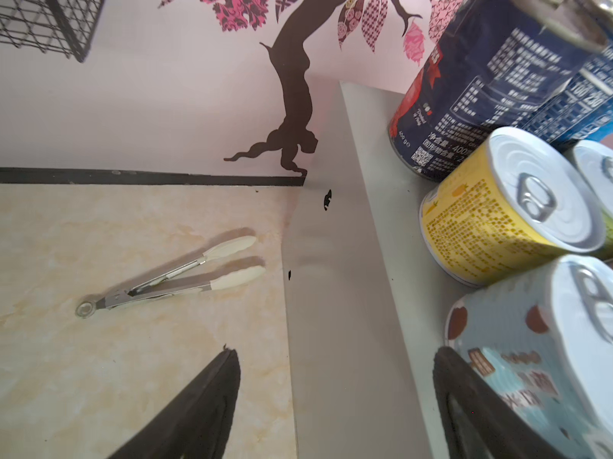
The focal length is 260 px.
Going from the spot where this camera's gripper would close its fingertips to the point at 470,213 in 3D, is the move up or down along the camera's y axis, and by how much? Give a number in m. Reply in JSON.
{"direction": "up", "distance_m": 0.055}

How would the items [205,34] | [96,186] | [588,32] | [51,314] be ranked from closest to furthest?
[588,32], [205,34], [51,314], [96,186]

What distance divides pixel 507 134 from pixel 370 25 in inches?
13.44

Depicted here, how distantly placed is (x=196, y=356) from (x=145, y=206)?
0.862ft

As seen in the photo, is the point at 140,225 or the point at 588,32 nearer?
the point at 588,32

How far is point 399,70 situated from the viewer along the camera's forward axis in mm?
448

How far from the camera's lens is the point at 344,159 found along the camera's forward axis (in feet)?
0.681

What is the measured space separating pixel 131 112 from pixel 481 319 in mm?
532

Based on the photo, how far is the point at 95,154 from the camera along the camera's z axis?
1.621 feet

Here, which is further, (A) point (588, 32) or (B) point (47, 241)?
(B) point (47, 241)

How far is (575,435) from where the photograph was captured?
0.088 metres

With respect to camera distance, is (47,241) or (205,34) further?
(47,241)

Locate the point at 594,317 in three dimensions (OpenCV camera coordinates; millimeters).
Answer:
(116, 33, 92)

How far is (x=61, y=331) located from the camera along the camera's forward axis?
39.9 cm

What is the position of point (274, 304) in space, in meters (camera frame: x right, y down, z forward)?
(-0.053, 0.123, 0.473)

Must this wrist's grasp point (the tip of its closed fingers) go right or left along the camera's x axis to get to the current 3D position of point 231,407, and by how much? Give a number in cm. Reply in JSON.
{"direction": "left", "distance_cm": 3.5}

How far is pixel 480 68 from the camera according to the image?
12.6cm

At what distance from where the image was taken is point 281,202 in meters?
0.568

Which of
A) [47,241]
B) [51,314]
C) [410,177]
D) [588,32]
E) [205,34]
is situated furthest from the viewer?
[47,241]

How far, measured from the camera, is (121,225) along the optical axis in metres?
0.475

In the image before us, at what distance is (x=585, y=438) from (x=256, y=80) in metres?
0.491

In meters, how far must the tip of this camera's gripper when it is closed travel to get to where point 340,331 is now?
0.132

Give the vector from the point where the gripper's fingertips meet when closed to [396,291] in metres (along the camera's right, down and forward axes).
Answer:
(0.043, -0.013, 0.050)

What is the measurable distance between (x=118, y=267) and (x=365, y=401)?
17.05 inches

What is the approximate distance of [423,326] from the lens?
0.140 metres

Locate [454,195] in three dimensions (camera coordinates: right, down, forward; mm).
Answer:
(87, -19, 141)

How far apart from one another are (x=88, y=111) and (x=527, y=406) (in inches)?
23.16
